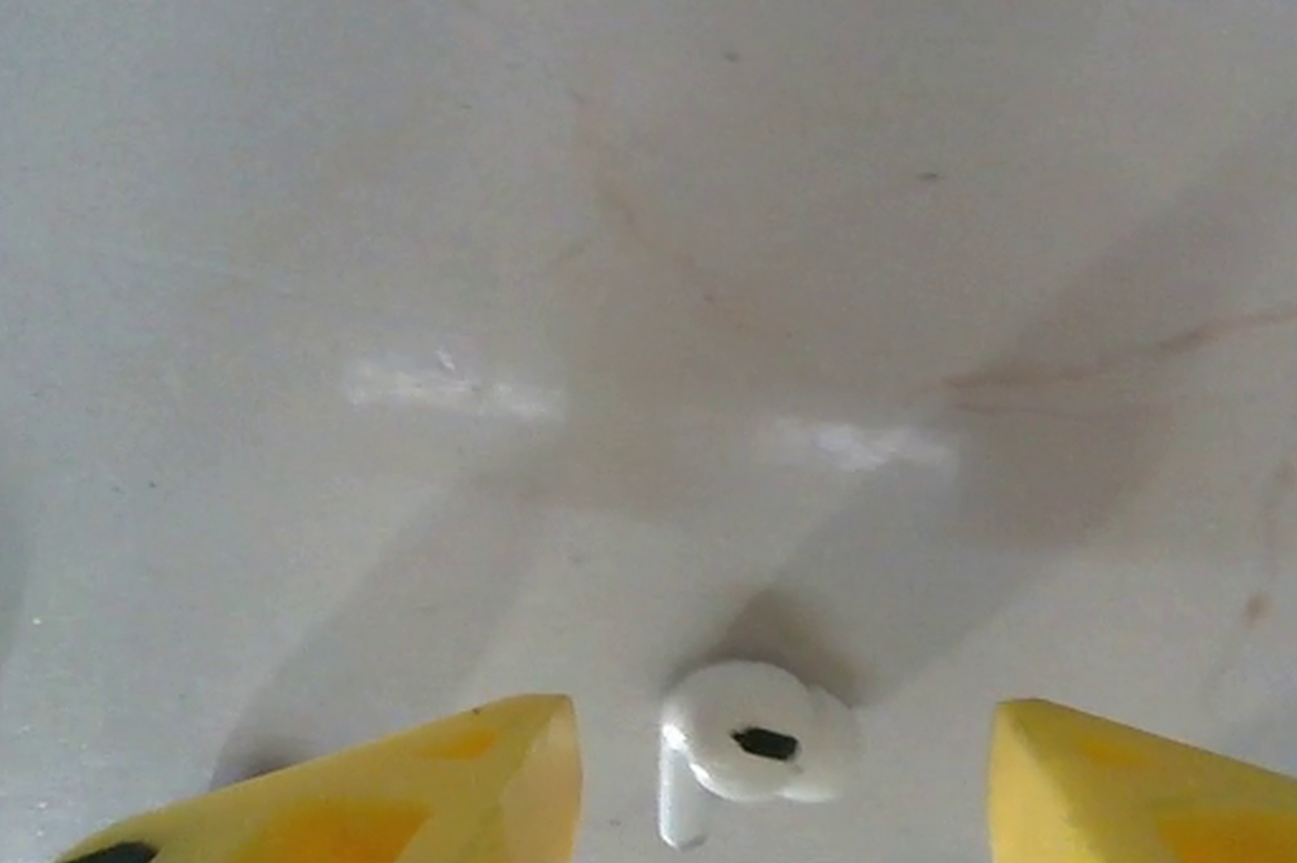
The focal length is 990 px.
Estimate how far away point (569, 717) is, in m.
0.09
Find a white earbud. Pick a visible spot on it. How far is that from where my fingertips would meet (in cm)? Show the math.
Where the fingertips would meet: at (783, 746), depth ≈ 9.4 cm
White earbud: at (750, 733), depth ≈ 11.6 cm
Forward = object depth - fingertip depth = 11.6 - 9.4 = 2.2 cm
Right of the fingertips ≈ -0.4 cm
Down from the fingertips ≈ 0.7 cm
Straight-line distance = √(forward² + right² + down²) = √(2.2² + (-0.4)² + 0.7²) = 2.3 cm
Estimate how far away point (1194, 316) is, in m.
0.10
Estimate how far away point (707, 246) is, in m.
0.10
